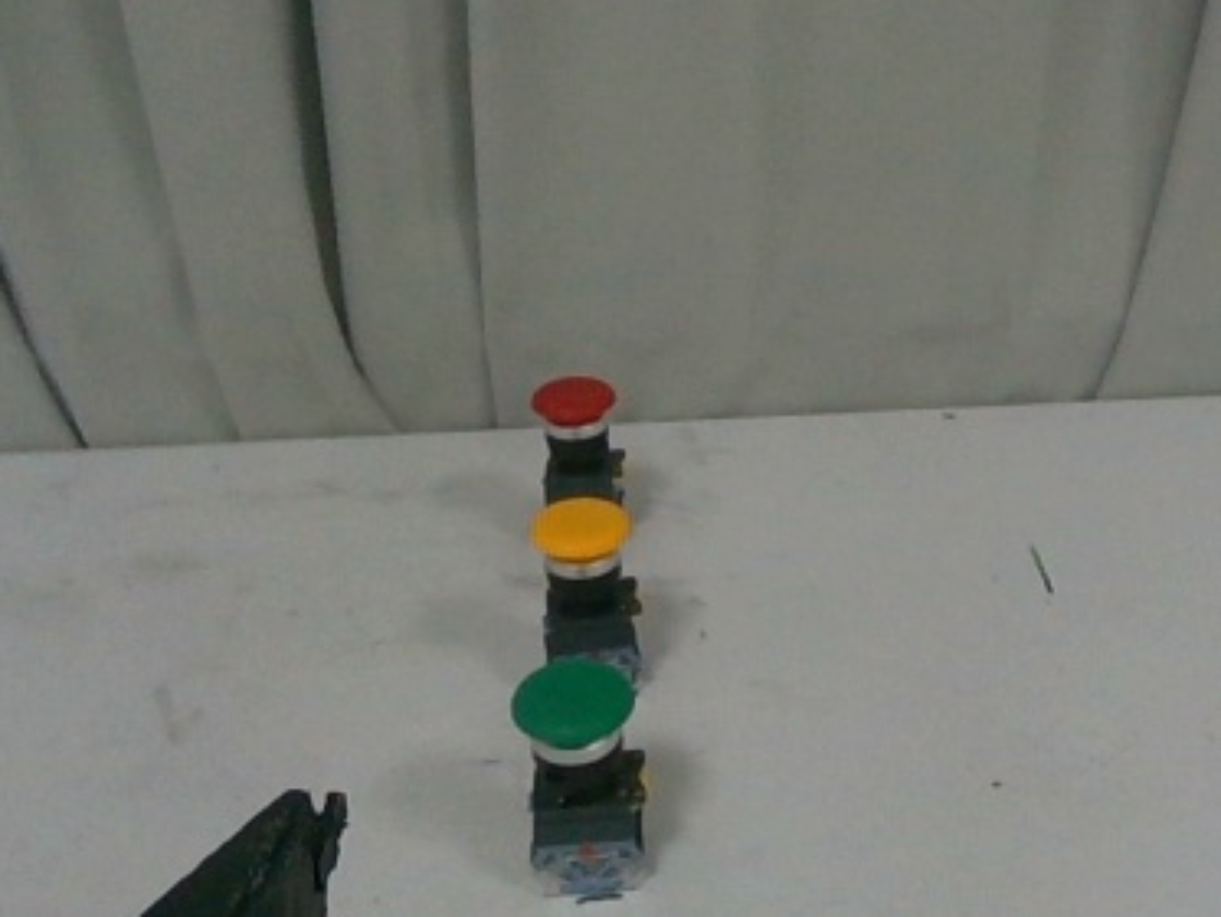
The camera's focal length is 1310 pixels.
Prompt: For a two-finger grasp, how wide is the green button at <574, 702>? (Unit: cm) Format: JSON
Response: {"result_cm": 3.8}

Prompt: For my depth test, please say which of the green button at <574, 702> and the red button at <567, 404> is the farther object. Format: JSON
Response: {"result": "red button"}

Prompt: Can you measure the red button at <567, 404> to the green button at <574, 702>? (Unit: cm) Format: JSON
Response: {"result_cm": 20.4}

